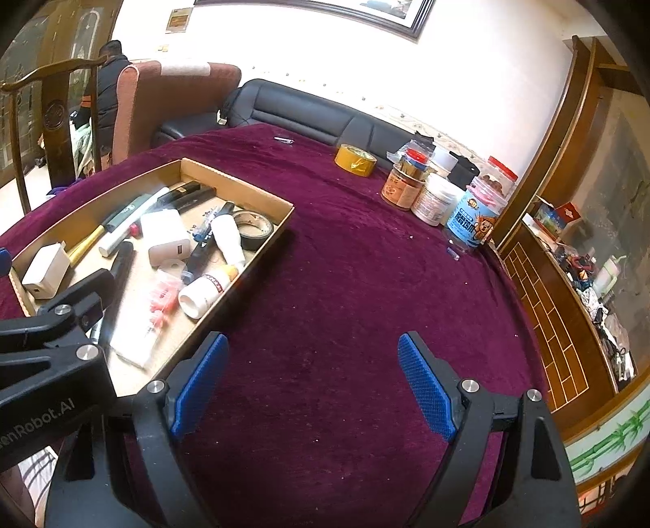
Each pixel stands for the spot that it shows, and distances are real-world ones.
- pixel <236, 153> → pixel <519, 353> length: 67.6 cm
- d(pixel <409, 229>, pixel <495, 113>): 162.1 cm
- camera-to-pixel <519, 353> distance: 31.5 cm
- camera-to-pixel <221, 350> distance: 10.4 cm
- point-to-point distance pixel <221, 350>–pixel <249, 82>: 185.1 cm
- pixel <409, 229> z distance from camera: 48.2 cm
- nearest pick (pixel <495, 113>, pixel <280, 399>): pixel <280, 399>
